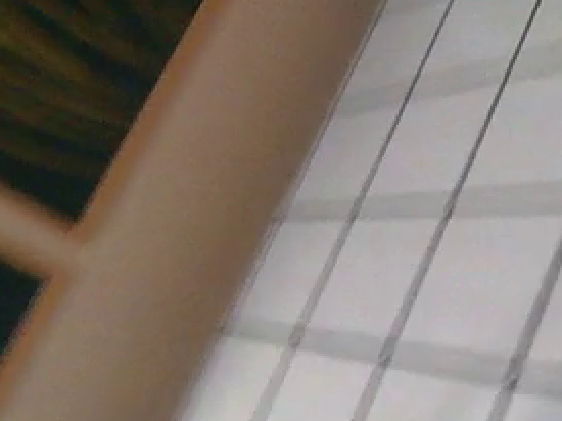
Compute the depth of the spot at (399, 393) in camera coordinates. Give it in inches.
17.1 inches
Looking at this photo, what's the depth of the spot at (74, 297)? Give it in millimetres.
665 millimetres
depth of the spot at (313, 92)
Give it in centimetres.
74.6 centimetres
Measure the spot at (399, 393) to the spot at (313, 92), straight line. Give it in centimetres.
37.4 centimetres
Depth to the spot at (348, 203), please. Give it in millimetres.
588 millimetres
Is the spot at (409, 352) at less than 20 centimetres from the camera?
nope
